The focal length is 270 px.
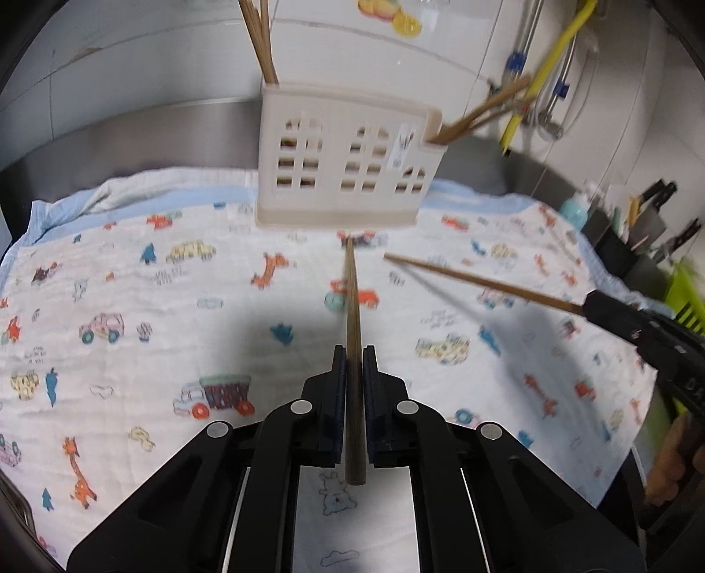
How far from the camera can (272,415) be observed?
7.4 centimetres

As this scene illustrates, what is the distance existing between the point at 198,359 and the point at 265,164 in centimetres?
17.1

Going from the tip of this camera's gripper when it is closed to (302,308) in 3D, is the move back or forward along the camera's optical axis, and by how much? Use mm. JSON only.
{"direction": "forward", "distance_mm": 76}

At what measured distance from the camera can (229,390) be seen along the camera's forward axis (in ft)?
0.486

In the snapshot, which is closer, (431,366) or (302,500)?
(302,500)

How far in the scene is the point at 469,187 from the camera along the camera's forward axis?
47.6 centimetres

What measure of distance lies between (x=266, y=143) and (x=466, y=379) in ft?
0.833

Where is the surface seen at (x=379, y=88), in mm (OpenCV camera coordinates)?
(34, -278, 311)

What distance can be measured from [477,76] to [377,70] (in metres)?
0.185

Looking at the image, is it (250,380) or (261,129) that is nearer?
(250,380)

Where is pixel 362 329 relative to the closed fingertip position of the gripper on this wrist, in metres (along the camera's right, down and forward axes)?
(0.006, -0.001, 0.074)

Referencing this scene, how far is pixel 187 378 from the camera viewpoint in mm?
144

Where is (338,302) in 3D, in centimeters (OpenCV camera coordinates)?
(-1.4, 1.4, 21.9)

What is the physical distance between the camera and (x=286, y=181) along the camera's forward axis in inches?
9.18

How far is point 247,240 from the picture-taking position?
0.802ft

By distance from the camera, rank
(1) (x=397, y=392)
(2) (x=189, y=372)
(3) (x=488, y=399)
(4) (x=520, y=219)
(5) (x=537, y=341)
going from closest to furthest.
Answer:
(1) (x=397, y=392)
(2) (x=189, y=372)
(3) (x=488, y=399)
(5) (x=537, y=341)
(4) (x=520, y=219)

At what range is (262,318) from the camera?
7.52 inches

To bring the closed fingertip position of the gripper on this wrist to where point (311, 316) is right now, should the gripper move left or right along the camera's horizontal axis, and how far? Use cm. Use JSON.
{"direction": "left", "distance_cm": 3.3}

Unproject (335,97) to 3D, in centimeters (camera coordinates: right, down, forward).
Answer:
(-1.6, -15.0, 17.9)

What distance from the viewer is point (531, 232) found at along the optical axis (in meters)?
0.431

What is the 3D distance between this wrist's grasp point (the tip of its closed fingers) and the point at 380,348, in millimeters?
70

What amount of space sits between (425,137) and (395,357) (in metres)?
0.212

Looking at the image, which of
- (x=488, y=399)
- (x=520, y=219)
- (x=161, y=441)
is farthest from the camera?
(x=520, y=219)

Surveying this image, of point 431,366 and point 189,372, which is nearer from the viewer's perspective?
point 189,372

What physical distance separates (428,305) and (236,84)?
13.41 inches

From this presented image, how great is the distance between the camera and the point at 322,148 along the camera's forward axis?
21.5 cm

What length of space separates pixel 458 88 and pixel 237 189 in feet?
1.228
